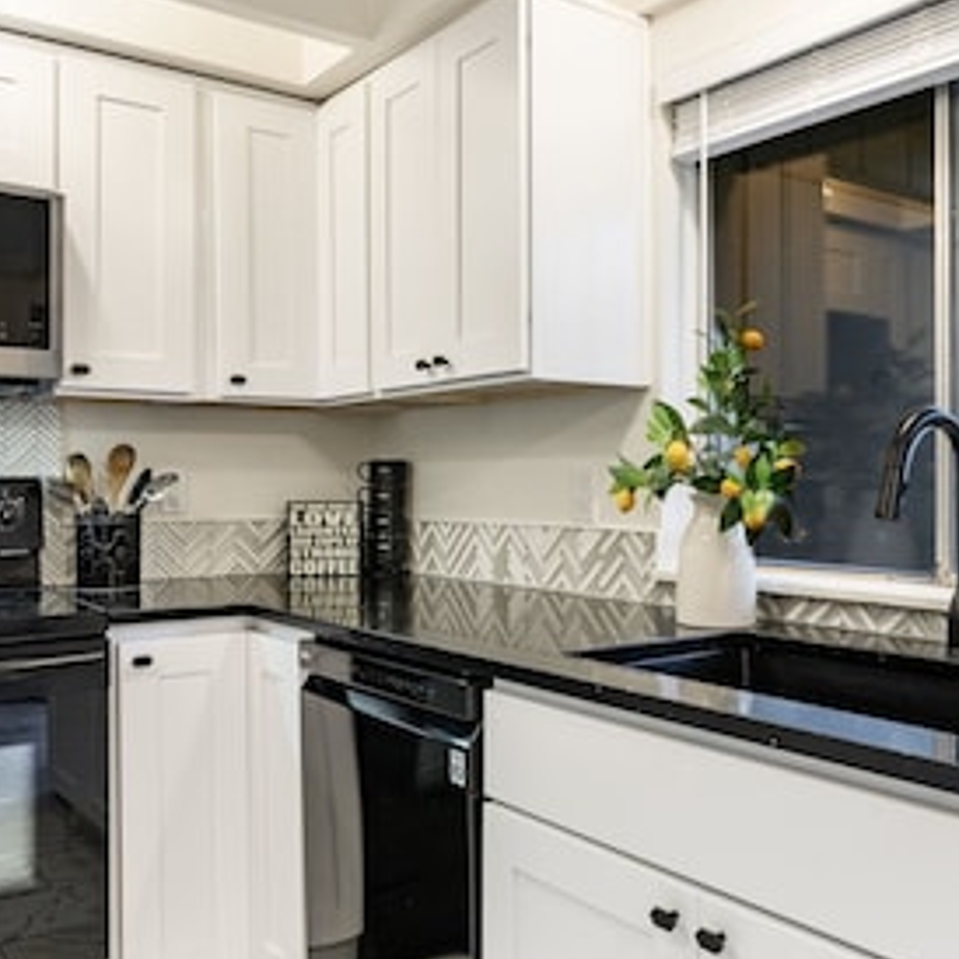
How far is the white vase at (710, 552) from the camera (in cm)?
205.3
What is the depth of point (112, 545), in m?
2.799
